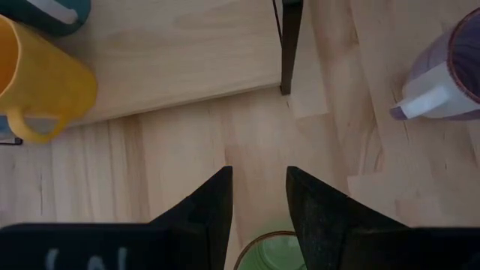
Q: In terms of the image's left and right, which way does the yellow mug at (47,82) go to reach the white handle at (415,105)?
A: right
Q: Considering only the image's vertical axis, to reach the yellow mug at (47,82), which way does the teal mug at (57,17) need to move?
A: down
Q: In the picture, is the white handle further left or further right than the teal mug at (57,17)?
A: right
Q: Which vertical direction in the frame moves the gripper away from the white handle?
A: down
